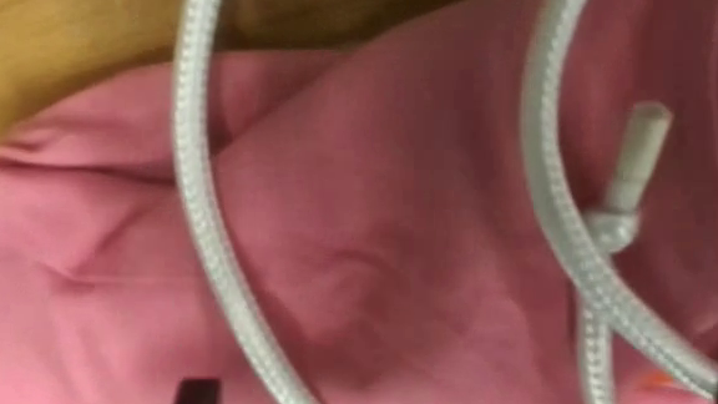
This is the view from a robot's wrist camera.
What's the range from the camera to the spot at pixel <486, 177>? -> About 19.3 centimetres.
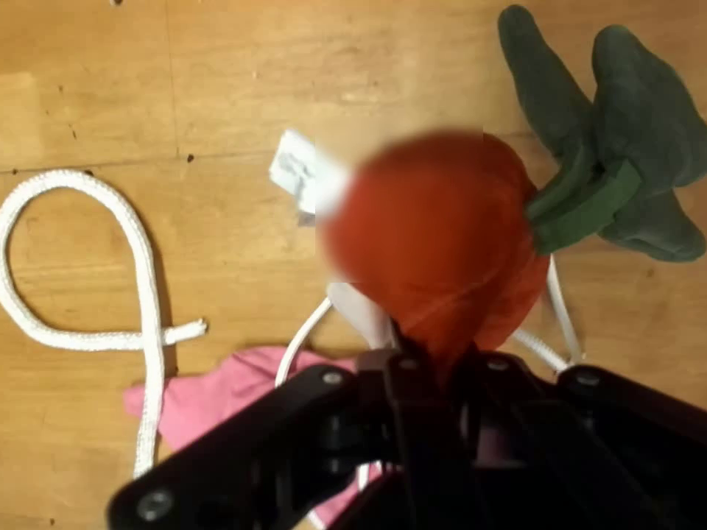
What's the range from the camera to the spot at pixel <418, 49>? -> About 36.2 centimetres.
